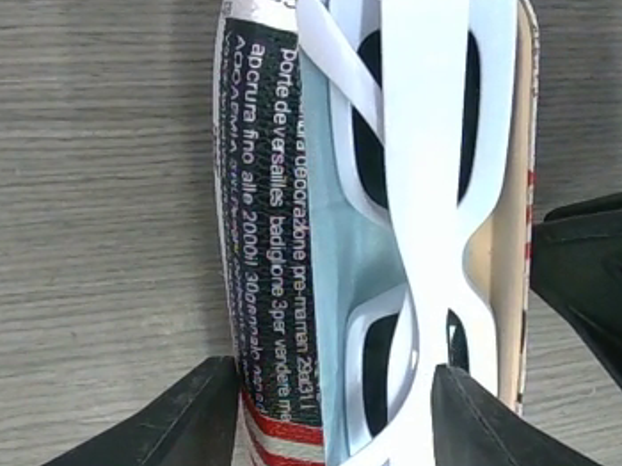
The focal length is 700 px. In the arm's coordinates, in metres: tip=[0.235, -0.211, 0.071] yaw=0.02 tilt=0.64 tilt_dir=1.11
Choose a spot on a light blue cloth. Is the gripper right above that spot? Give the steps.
Light blue cloth: at (359, 267)
Spot straight below the gripper: (331, 375)
Gap right in the picture ≈ 0.017 m
Gap up in the picture ≈ 0.014 m
Picture right, in the arm's axes = (cos(yaw), sin(yaw)) = (cos(0.02), sin(0.02)) = (1.000, 0.020)
Picture up, in the arm's axes = (-sin(yaw), cos(yaw)) = (-0.020, 1.000)
Move = gap right · picture right + gap up · picture up = 0.017 · (1.000, 0.020) + 0.014 · (-0.020, 1.000) = (0.017, 0.014) m
Goal = tip + move = (0.235, -0.211) + (0.017, 0.014) = (0.252, -0.197) m
Distance to move = √(0.017² + 0.014²) = 0.022 m
Lined up (within 0.02 m)? 0.022 ≥ 0.02, so no
